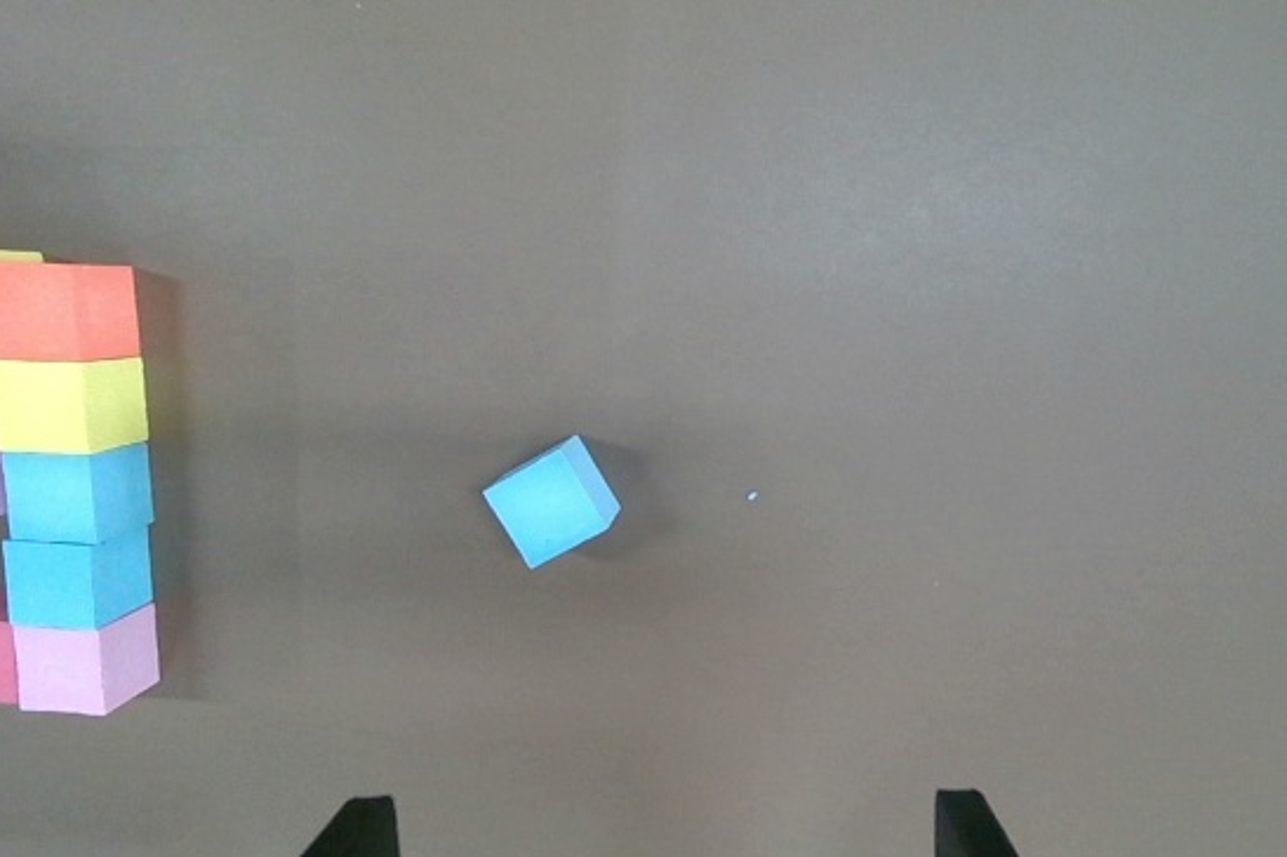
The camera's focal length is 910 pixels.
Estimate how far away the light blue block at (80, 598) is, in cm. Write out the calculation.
Actual size ≈ 5.7 cm
Opposite edges: (76, 546), (83, 628)
Apparent size = √((83 − 76)² + (628 − 546)²) = 82 px
Depth = focal length × actual size / apparent size = 910 × 5.7 / 82 = 63.3 cm
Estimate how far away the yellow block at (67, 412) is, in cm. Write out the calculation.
Actual size ≈ 5.8 cm
Opposite edges: (66, 364), (68, 454)
Apparent size = √((68 − 66)² + (454 − 364)²) = 90 px
Depth = focal length × actual size / apparent size = 910 × 5.8 / 90 = 58.6 cm
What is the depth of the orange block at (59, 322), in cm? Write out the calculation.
Actual size ≈ 6.1 cm
Opposite edges: (59, 264), (59, 361)
Apparent size = 361 − 264 = 97 px
Depth = focal length × actual size / apparent size = 910 × 6.1 / 97 = 57.2 cm
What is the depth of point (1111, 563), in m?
0.641
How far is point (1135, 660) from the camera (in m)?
0.655
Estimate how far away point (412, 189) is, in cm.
60.7
